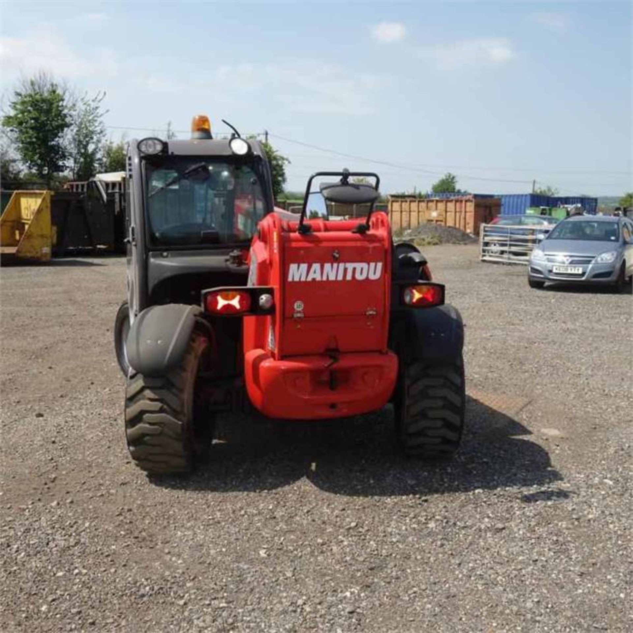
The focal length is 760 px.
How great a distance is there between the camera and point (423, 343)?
15.2ft

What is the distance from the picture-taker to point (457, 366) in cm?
468

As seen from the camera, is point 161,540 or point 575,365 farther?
point 575,365

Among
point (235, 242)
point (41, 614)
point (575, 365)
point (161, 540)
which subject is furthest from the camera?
point (575, 365)

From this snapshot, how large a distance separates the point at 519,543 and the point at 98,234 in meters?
19.7

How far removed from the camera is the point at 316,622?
10.1ft

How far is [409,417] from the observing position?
462 cm

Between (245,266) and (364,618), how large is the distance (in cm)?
267

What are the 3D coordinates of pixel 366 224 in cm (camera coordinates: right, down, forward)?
(29, -53, 434)

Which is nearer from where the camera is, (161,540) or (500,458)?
(161,540)

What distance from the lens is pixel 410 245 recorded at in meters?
5.46

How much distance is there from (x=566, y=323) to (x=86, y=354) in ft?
21.3

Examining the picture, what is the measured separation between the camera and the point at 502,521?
13.1 ft

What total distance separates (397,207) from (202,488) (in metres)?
34.7

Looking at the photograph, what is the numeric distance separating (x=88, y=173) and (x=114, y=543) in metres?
32.3

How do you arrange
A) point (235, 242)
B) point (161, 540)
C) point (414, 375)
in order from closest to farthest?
point (161, 540) → point (414, 375) → point (235, 242)

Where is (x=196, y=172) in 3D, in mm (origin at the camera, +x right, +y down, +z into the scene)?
(-864, -1040, 5457)

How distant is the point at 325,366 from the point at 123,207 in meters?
2.80

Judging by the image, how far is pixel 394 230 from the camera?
36969 mm

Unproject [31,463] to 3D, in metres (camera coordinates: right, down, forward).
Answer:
(-1.83, 0.95, 4.86)

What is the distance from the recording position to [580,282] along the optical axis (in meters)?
14.1

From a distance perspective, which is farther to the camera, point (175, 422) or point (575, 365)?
point (575, 365)

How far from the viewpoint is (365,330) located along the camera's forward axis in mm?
4316
